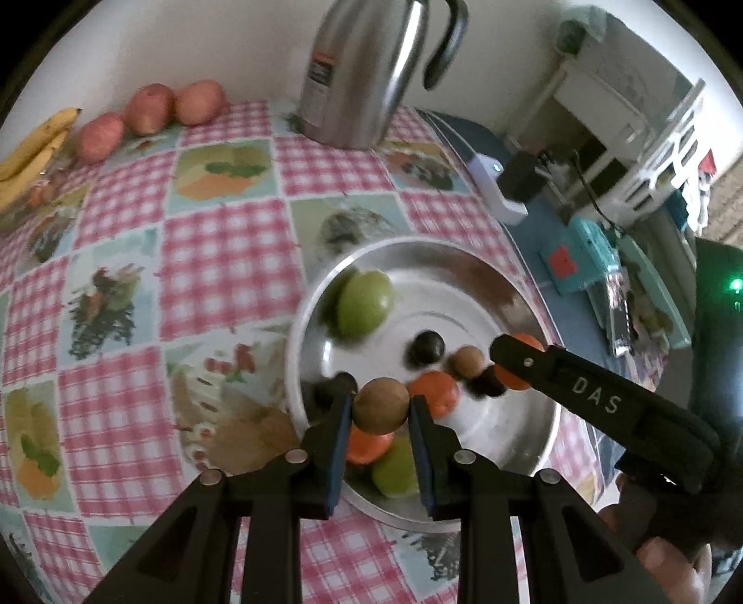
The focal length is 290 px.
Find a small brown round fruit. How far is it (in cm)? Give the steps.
Pixel: (380, 405)
Opposite edges: (380, 377), (380, 435)
Size in the image = 435 − 377 = 58 px
Actual size ≈ 2.4 cm
Distance = focal length × actual size ÷ size in the image = 290 × 2.4 ÷ 58 = 12.0 cm
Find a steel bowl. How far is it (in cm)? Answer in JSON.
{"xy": [450, 292], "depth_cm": 26.0}
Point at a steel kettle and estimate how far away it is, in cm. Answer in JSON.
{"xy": [357, 95], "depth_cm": 24.1}
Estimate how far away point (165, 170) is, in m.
0.217
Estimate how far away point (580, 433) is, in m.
0.251
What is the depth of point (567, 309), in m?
0.323
